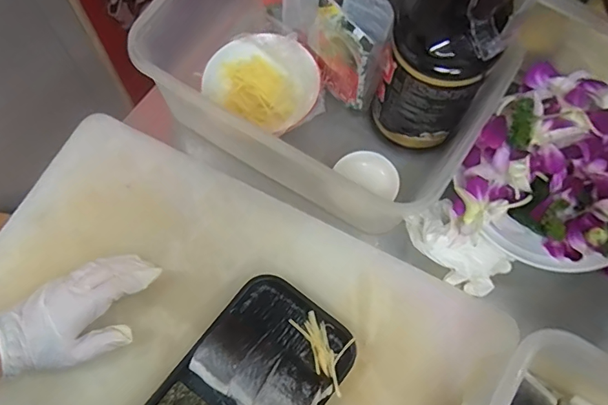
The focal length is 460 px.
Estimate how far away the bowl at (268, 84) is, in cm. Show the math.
Edges: (200, 84), (320, 84)
Actual size ≈ 13.9 cm
Apparent size = 320 − 200 = 120 px
Distance = focal length × actual size ÷ apparent size = 460 × 13.9 ÷ 120 = 53.3 cm
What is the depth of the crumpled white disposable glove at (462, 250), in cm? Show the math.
Edges: (410, 215), (491, 291)
Actual size ≈ 11.7 cm
Apparent size = √((491 − 410)² + (291 − 215)²) = 111 px
Distance = focal length × actual size ÷ apparent size = 460 × 11.7 ÷ 111 = 48.5 cm
